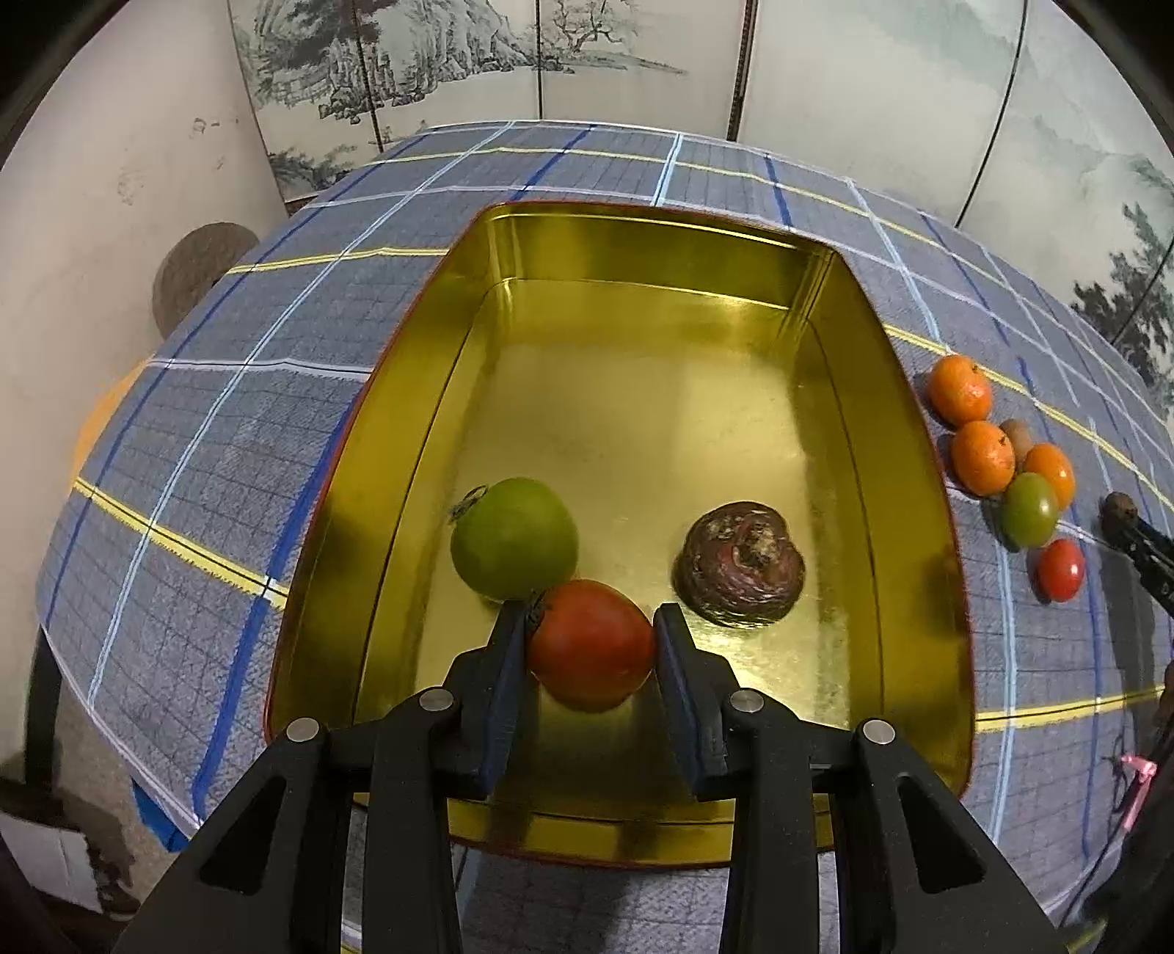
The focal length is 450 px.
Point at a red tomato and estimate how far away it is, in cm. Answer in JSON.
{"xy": [591, 639], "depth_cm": 10.1}
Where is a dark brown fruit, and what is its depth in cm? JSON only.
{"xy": [739, 563], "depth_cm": 12.3}
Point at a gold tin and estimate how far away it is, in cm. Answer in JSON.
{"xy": [910, 441], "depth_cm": 12.4}
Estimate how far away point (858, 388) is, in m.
0.16
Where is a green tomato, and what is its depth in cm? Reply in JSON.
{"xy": [514, 536], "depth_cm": 10.9}
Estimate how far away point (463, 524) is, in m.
0.11
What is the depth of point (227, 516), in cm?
15.3
